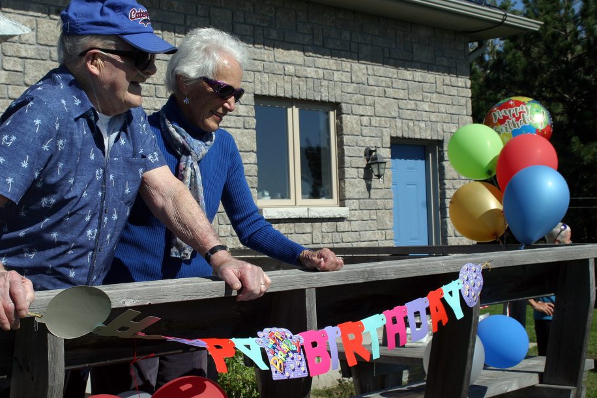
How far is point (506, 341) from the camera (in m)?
3.879
